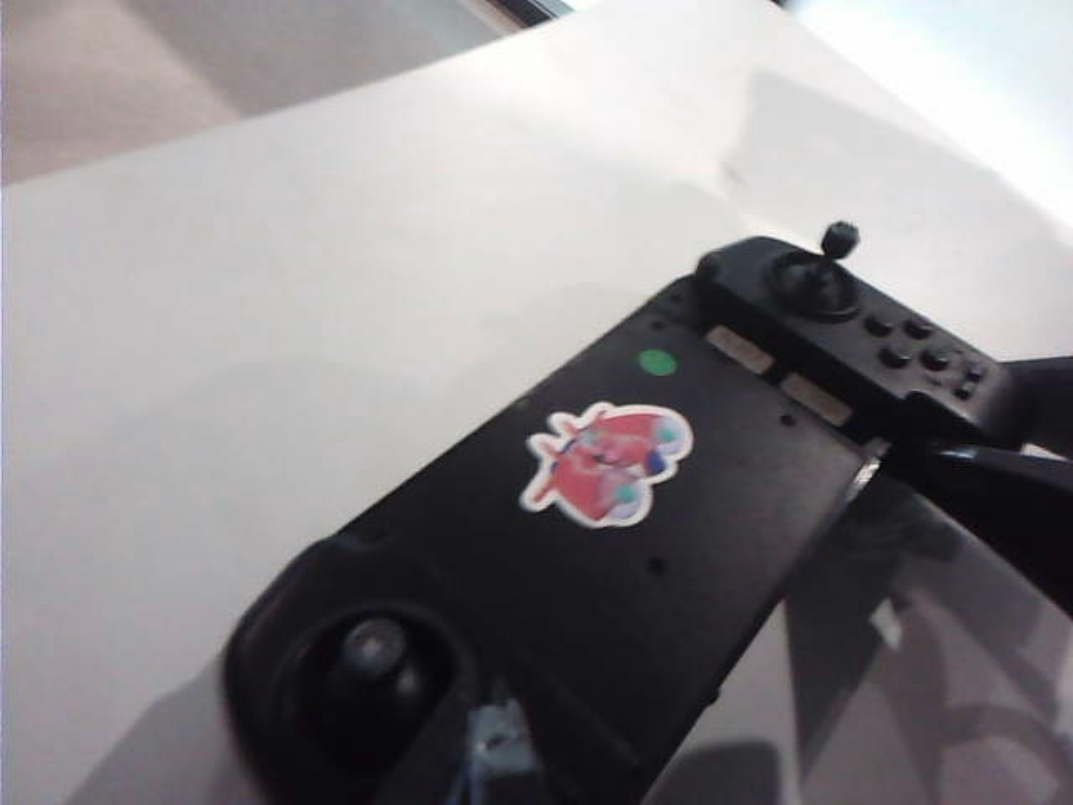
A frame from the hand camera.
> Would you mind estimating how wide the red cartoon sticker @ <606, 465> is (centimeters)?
3.7 centimeters wide.
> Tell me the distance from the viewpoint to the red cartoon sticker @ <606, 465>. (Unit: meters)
It's about 0.187 meters away.
